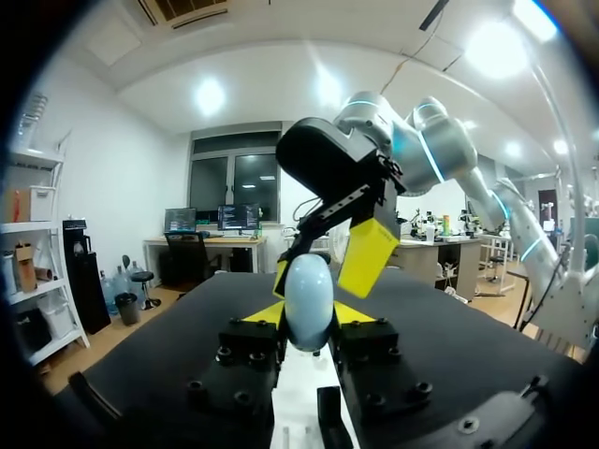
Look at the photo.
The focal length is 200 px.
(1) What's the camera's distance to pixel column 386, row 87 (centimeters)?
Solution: 171
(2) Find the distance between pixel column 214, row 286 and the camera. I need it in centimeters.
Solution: 51
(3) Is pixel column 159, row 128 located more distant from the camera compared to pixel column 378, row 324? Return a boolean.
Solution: true
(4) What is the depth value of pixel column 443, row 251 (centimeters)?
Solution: 151
